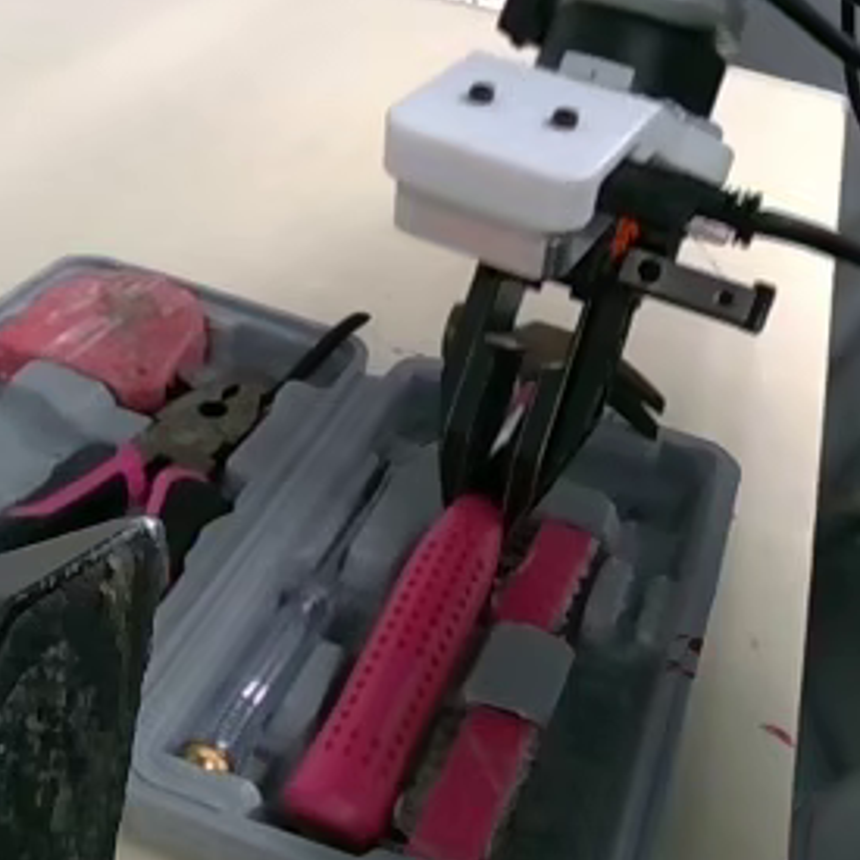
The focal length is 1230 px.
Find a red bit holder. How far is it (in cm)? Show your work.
Pixel: (345, 789)
Opposite edges: (364, 649), (446, 690)
Size in pixels = sqrt((446 - 364)^2 + (690 - 649)^2) = 92 px
Actual size: about 2.1 cm
Depth = focal length * actual size / size in pixels = 1230 * 2.1 / 92 = 28.1 cm
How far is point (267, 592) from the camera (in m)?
0.311
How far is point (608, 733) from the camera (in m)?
0.299
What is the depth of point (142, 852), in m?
0.259
